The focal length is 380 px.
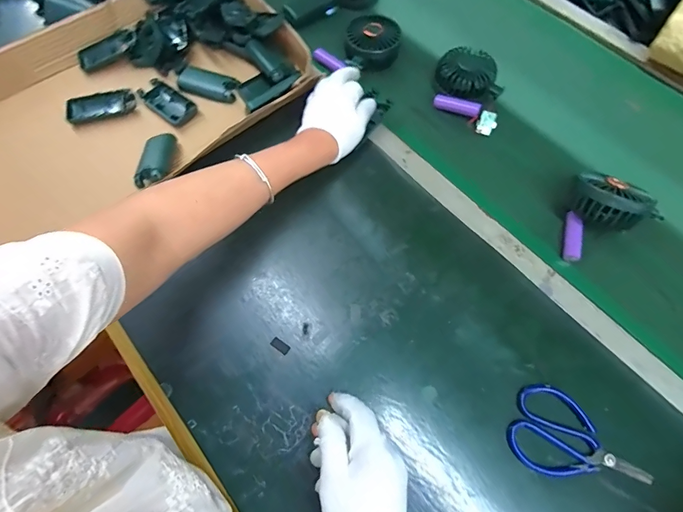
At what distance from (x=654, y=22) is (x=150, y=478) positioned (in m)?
0.864

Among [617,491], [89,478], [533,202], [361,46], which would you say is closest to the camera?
[89,478]

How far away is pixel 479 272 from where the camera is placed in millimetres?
434

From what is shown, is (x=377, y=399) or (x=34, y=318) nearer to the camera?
(x=34, y=318)

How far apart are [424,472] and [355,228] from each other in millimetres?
275

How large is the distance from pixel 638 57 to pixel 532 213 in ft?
1.157

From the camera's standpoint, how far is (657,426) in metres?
0.375

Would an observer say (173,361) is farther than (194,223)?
Yes

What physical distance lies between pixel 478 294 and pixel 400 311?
0.091 metres

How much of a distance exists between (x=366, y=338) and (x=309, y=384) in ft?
0.260

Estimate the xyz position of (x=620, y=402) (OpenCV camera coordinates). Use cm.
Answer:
(28.8, 15.1, 38.8)

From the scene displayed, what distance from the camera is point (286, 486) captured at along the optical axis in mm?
369

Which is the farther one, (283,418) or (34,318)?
(283,418)

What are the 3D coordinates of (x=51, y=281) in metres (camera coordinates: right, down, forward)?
(-0.191, 0.017, 0.247)

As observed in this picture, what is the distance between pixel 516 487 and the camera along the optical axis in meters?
0.360

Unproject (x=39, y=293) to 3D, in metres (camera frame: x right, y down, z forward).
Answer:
(-0.192, 0.024, 0.239)

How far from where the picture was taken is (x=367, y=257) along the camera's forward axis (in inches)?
17.85

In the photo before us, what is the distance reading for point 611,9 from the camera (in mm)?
625

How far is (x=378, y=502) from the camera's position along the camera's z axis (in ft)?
0.980

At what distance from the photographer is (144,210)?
1.124ft

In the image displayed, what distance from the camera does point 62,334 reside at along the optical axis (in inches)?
10.02

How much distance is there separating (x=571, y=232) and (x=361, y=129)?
29.3 cm

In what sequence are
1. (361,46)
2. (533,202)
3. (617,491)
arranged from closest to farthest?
(617,491) → (533,202) → (361,46)
